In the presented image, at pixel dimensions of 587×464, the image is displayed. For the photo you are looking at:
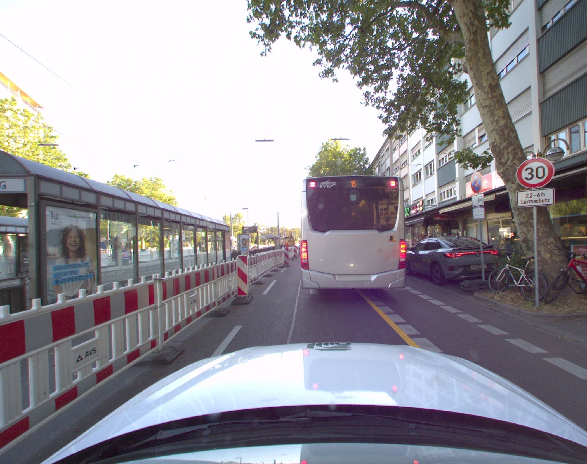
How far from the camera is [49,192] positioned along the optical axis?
535 cm

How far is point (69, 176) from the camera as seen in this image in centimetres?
609

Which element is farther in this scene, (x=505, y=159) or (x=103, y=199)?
(x=103, y=199)

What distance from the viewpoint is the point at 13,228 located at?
13994 mm

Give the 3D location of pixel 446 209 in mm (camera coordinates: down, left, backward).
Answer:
(-1401, -9800, -16268)

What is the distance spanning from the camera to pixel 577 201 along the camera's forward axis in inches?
440

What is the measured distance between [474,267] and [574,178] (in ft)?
19.1

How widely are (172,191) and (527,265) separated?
249 ft

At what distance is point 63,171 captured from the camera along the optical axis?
6.16m

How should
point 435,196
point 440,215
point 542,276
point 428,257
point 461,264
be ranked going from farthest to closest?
point 435,196 → point 440,215 → point 428,257 → point 461,264 → point 542,276

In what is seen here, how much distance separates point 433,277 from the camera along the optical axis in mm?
8759

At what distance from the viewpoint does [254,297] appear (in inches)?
295

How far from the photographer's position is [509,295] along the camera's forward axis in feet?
18.6

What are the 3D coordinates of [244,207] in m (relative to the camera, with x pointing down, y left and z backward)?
(-2.09, 4.20, -24.89)

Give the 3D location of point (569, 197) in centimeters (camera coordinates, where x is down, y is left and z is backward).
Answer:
(-138, -1107, -967)

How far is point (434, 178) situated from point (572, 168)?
1579cm

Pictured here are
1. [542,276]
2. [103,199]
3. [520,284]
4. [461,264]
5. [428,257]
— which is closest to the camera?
[542,276]

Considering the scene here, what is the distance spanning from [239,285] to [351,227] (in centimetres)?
331

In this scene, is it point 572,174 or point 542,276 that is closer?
point 542,276

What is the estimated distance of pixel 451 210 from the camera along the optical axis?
18331 mm

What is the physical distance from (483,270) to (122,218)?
11.1m

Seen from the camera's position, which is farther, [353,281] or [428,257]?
[428,257]

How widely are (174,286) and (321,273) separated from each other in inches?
125
